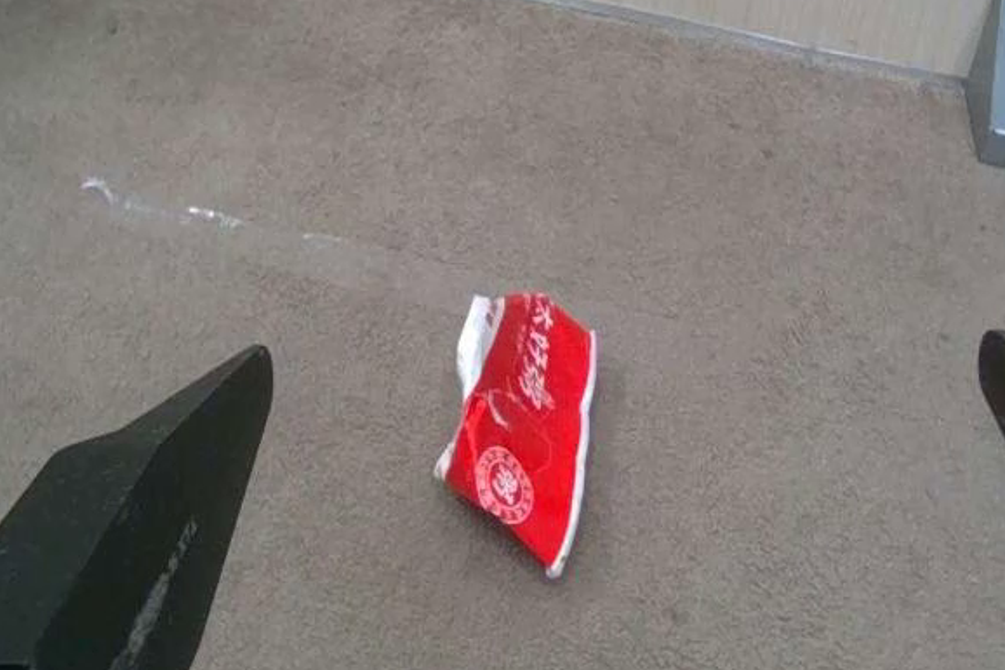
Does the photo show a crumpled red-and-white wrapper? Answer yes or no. yes
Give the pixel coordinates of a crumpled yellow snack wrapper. no crumpled yellow snack wrapper in this image
